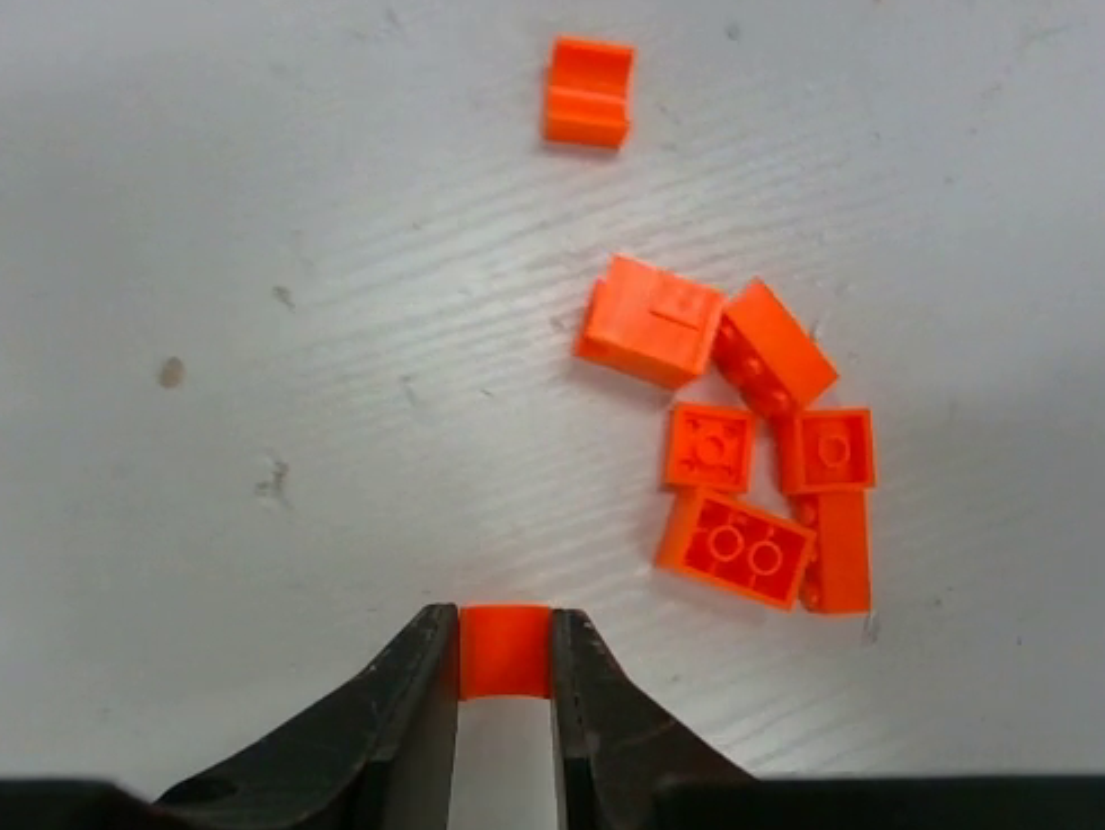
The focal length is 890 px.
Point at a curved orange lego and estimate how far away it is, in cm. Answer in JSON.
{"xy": [506, 659], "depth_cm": 14.3}
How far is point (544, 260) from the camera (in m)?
0.170
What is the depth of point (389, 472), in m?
0.165
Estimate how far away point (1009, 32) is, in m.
0.187
